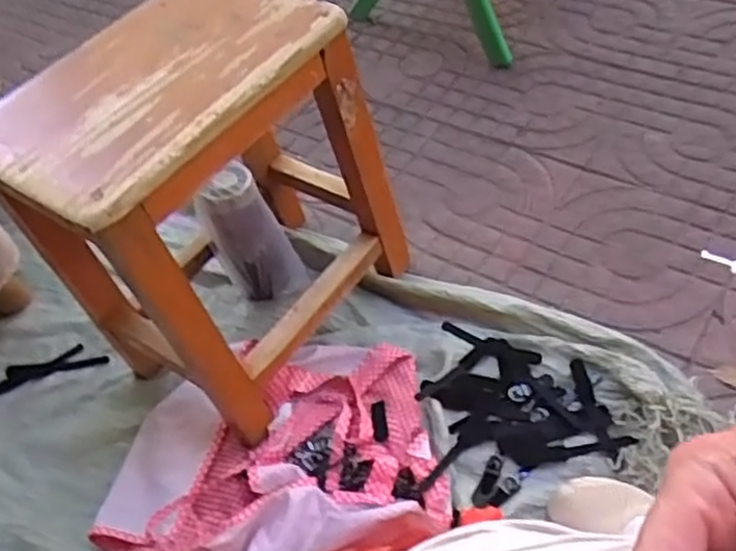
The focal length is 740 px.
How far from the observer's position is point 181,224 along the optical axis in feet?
3.475

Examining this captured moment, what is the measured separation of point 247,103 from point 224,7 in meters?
0.142

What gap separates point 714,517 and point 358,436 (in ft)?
1.966

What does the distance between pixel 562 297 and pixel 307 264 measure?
1.092 ft

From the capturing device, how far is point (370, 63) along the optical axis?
4.060 ft

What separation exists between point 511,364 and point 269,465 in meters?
0.288

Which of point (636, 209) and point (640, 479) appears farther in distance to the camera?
point (636, 209)

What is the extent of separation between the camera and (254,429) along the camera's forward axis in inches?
32.38

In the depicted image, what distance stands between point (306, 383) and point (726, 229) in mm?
566

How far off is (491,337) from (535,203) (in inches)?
8.98

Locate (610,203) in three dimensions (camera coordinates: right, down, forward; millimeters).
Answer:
(330, -98, 978)

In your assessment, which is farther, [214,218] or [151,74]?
[214,218]

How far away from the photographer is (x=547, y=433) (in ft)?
2.576

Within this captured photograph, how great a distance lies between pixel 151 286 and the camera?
2.142 ft

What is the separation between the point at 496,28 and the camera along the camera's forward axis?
1.131m

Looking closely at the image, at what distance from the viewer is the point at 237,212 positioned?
2.847 feet

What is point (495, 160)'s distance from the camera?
1071 millimetres

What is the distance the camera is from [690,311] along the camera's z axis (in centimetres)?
85.6

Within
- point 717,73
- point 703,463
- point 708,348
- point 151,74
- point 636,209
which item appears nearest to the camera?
point 703,463

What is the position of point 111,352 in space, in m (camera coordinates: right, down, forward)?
(-0.323, 0.097, 0.966)

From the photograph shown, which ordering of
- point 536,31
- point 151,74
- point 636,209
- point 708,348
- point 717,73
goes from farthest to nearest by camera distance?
point 536,31 → point 717,73 → point 636,209 → point 708,348 → point 151,74

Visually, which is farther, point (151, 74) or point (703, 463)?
point (151, 74)

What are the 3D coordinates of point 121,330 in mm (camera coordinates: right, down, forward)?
(-268, 59, 833)
